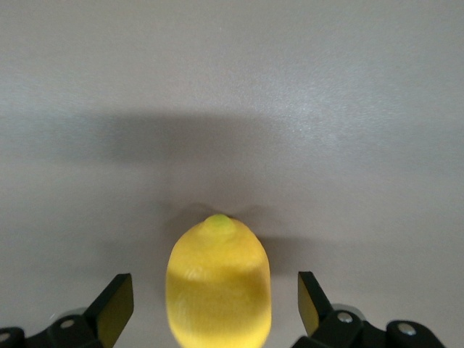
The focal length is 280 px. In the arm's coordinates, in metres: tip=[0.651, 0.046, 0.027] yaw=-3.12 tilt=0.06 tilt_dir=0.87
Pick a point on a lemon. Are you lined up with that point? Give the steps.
Lemon: pixel (219, 283)
Spot straight below the gripper: (215, 277)
Gap right in the picture ≈ 0.004 m
Gap up in the picture ≈ 0.011 m (measured in the arm's xy plane; from this camera angle, the point appears below the landing spot)
Picture right, in the arm's axes = (cos(yaw), sin(yaw)) = (cos(-3.12), sin(-3.12)) = (-1.000, -0.022)
Picture up, in the arm's axes = (-sin(yaw), cos(yaw)) = (0.022, -1.000)
Move = gap right × picture right + gap up × picture up = 0.004 × (-1.000, -0.022) + 0.011 × (0.022, -1.000) = (-0.004, -0.011) m
New position = tip + move = (0.651, 0.046) + (-0.004, -0.011) = (0.647, 0.035) m
Distance to move = √((-0.004)² + (-0.011)²) = 0.012 m
Lined up (within 0.02 m)? 0.012 < 0.02, so yes
